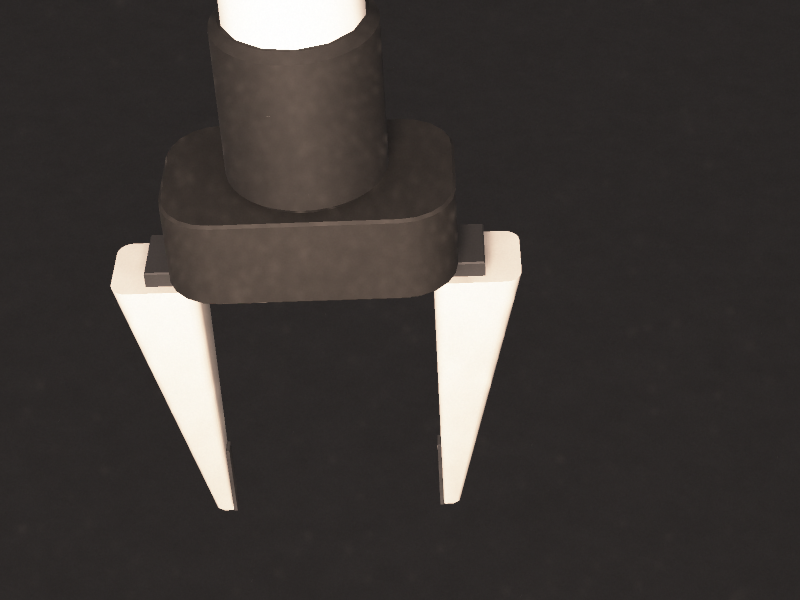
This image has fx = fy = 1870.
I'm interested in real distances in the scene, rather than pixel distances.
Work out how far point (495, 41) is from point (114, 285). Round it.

Estimated: 3.35 m.

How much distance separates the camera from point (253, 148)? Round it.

0.58 m from the camera.

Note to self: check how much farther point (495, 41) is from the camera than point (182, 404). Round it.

Point (495, 41) sits 3.25 m further back.

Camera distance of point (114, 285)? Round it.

It's roughly 0.63 m from the lens.

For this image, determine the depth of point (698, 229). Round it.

The depth is 3.16 m.

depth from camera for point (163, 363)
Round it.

Its depth is about 0.65 m.

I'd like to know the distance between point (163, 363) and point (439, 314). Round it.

About 0.10 m.

